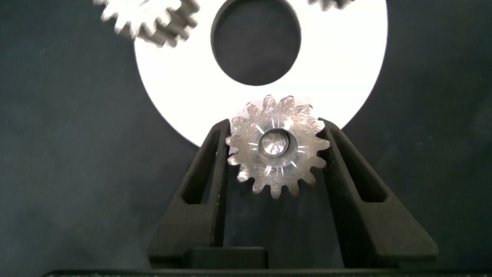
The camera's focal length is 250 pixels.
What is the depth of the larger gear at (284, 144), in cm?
10.2
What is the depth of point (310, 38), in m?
0.136
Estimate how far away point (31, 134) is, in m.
0.163
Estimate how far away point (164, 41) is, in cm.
13.3
